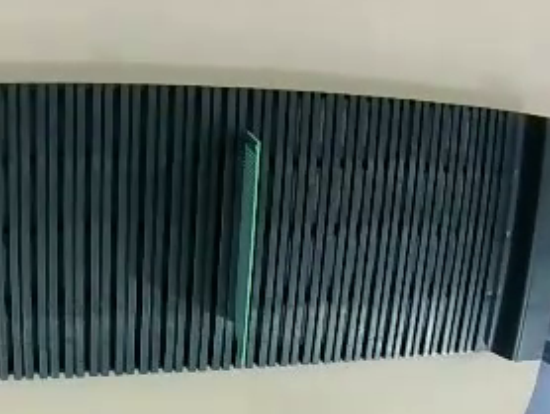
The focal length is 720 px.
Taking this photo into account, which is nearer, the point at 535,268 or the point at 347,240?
the point at 347,240

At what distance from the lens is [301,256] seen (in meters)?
0.45

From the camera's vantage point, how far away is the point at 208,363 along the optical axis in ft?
1.46

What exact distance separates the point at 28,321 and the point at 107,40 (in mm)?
173

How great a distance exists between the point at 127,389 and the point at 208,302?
84 millimetres

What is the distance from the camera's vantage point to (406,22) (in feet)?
1.54

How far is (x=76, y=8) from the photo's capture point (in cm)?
39.4

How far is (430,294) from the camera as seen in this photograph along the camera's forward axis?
491mm

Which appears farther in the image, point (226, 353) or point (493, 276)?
point (493, 276)

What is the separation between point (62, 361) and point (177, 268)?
0.297 ft

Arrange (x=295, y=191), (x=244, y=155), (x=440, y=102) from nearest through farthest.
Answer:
(x=244, y=155)
(x=295, y=191)
(x=440, y=102)

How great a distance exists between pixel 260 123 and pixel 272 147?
1.8 cm

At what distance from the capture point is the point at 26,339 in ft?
1.30

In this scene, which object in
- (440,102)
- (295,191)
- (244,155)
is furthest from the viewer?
(440,102)

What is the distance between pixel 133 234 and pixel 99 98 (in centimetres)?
8.2

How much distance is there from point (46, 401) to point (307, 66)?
27.5 centimetres

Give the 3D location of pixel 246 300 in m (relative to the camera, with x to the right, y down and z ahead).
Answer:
(-0.017, 0.056, 0.428)

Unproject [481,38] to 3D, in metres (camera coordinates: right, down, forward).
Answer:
(0.152, -0.123, 0.494)

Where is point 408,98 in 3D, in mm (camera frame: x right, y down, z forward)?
(93, -75, 483)

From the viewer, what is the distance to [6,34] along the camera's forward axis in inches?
15.01

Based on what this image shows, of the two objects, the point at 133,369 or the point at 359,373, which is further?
the point at 359,373

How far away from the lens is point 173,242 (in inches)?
16.47

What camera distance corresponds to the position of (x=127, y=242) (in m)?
0.41
